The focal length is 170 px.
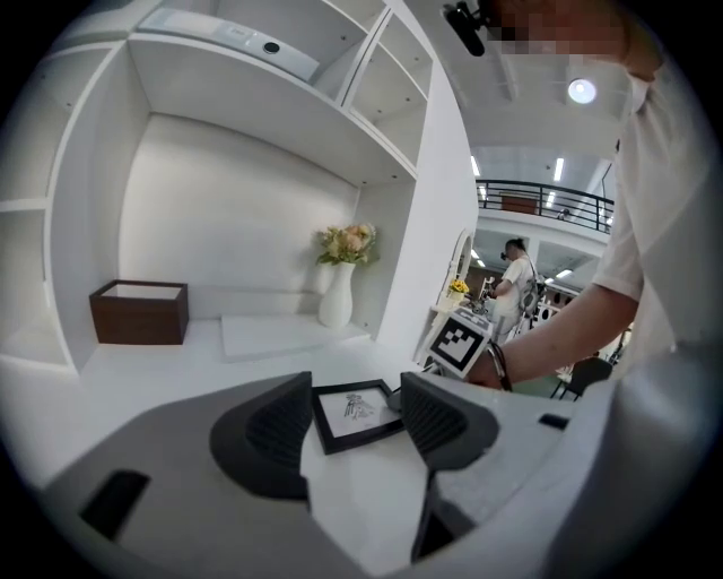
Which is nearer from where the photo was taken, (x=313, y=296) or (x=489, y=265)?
(x=313, y=296)

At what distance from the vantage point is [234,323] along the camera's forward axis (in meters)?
0.375

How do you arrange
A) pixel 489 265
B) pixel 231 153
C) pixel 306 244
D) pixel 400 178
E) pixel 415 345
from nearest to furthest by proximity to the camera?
1. pixel 231 153
2. pixel 400 178
3. pixel 306 244
4. pixel 415 345
5. pixel 489 265

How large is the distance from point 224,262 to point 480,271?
229.38 inches

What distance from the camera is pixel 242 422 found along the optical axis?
4.0cm

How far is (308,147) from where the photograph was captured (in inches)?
14.73

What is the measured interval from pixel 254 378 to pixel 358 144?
542 mm

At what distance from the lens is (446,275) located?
152.2 cm

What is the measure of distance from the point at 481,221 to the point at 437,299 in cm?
318.9

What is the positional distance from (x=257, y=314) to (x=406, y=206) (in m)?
0.551

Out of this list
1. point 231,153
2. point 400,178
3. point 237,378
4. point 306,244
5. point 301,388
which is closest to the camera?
point 301,388

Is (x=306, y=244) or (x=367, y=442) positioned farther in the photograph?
(x=306, y=244)

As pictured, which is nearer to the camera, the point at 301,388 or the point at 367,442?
the point at 301,388

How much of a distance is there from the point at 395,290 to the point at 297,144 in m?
0.506

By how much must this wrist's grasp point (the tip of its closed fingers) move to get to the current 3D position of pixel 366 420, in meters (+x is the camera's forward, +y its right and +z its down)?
(0.111, -0.001, 0.148)

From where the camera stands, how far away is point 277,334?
397 millimetres

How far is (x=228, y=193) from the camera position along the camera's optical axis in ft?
1.115

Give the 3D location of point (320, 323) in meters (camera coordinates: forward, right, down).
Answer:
(0.523, -0.131, 0.115)

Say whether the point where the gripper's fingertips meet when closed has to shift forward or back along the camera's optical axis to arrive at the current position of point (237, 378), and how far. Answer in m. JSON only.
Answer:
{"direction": "forward", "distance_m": 0.127}

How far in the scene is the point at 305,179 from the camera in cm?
46.6

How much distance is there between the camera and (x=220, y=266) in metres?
0.376

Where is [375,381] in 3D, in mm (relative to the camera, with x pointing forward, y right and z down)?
(311, 28, 186)

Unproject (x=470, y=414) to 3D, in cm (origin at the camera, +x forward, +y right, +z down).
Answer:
(4.7, 3.9, 4.6)

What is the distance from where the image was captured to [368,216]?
0.568m

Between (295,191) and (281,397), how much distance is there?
0.548 meters

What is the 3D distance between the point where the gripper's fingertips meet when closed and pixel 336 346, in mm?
353

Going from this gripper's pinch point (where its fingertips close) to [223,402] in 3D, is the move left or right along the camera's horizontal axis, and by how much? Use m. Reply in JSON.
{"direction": "left", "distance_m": 0.061}
